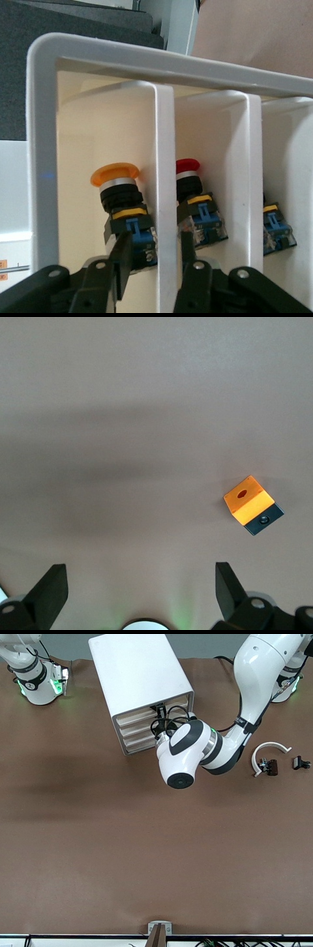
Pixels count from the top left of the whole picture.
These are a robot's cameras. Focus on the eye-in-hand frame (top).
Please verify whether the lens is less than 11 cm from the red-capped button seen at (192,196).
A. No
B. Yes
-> A
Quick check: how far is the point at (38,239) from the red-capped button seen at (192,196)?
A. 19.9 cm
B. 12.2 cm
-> B
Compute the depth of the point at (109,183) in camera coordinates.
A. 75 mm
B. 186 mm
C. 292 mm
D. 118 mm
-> B
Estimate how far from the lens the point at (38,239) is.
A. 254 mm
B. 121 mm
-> B
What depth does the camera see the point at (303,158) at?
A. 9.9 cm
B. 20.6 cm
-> B
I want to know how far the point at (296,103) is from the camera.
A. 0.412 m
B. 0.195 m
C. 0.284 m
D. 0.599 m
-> B
